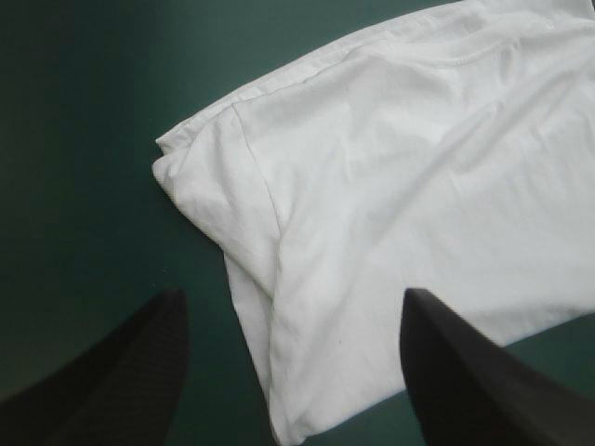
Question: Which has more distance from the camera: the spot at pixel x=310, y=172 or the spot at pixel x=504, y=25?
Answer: The spot at pixel x=504, y=25

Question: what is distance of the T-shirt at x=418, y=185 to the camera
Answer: 15.6 inches

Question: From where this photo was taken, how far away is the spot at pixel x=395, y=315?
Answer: 14.8 inches

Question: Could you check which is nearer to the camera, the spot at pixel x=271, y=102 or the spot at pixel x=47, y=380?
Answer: The spot at pixel x=47, y=380

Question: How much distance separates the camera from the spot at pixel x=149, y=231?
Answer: 14.8 inches

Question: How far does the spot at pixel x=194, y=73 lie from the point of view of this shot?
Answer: 16.2 inches

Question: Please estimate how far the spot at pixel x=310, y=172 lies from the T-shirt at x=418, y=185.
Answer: 3.7 inches

